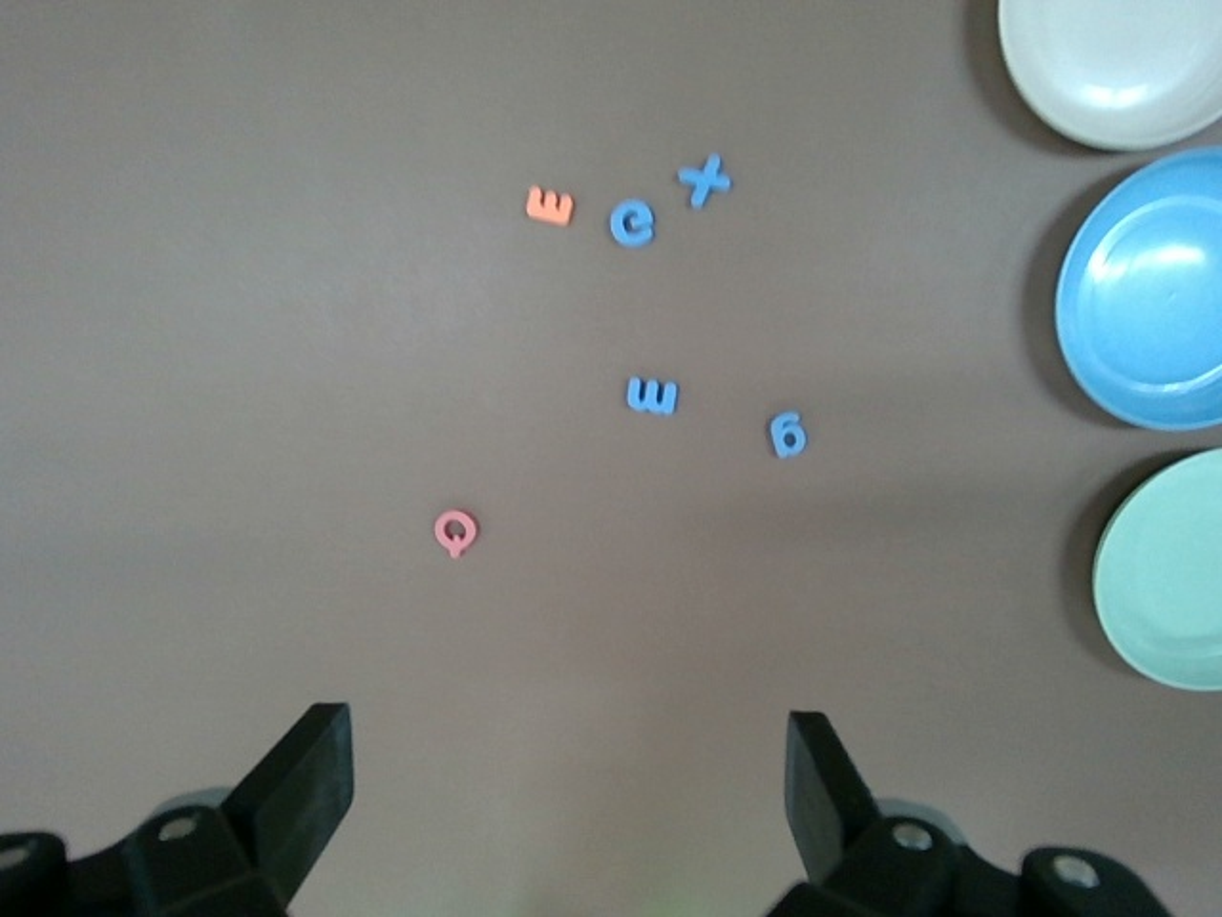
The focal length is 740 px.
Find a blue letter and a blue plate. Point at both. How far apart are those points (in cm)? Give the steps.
Blue letter: pixel (634, 214), depth ≈ 55.1 cm
Blue plate: pixel (1138, 291), depth ≈ 55.4 cm
Gap across the image ≈ 38.5 cm
Depth gap = 55.4 − 55.1 = 0.3 cm
Total distance = √(gap across the image² + depth gap²) = √(38.5² + 0.3²) = 38.5 cm
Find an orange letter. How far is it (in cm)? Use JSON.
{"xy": [545, 205], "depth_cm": 54.9}
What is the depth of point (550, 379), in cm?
57.8
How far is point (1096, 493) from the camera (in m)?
0.588
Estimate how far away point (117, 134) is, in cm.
54.9
